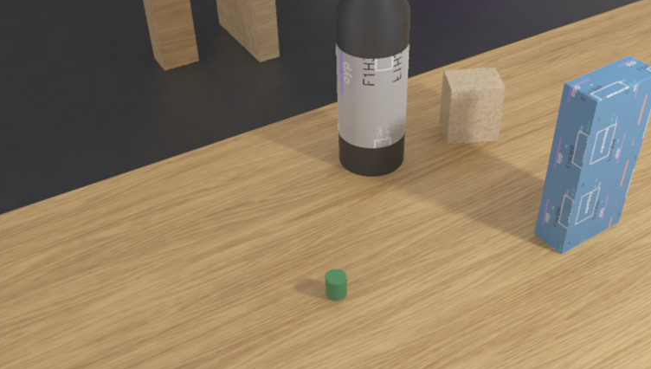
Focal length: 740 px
- What depth does the camera see pixel (453,125) at?
- I'd say 86.6 cm.
- Between the box near (471,105) and the cylinder near (336,284), which is at greater depth?
- My answer is the box.
- Measure how far the cylinder near (336,284) and pixel (596,249) are from each other.
- ~26.9 cm
- I'd like to know the distance between the box near (471,105) and pixel (383,76).
- I'd say 14.2 cm.
- Find which of pixel (48,28) and pixel (383,76) lies farther from the camera.
- Pixel (48,28) lies farther out.
- What's the distance to pixel (559,132) from the camera position?
- Estimated at 67.2 cm.
- Are the camera and pixel (596,249) separated by more than 200 cm?
- no
- the depth at pixel (395,76)?
- 76.7 cm from the camera.
